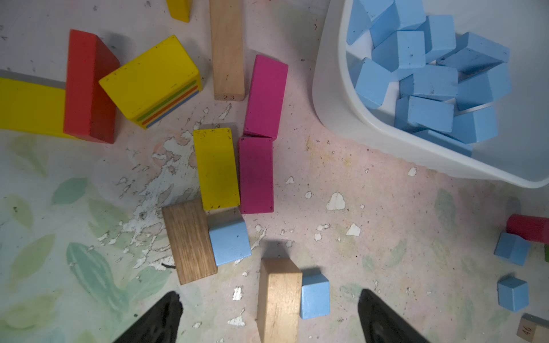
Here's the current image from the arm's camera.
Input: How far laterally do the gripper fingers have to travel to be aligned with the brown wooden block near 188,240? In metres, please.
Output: left: 0.062 m
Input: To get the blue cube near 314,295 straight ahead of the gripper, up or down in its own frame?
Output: down
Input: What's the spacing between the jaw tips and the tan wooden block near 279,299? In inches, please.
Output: around 2.8 in
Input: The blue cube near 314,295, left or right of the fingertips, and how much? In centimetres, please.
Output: right: 4.3 cm
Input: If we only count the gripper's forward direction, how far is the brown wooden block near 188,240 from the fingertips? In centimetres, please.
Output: around 5.3 cm
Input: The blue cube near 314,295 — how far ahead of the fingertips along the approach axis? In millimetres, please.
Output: around 53 mm
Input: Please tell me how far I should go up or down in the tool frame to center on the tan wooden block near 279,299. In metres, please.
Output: down: 0.061 m
